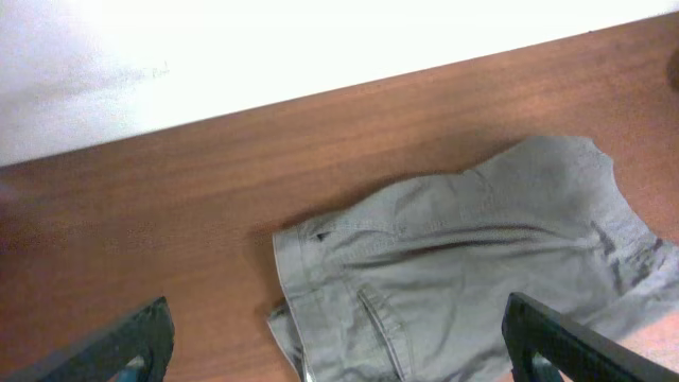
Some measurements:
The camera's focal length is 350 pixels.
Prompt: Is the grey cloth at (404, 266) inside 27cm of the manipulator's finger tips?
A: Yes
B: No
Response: B

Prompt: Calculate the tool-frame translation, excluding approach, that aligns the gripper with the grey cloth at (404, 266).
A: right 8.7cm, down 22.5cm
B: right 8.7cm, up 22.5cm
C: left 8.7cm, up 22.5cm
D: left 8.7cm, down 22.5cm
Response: A

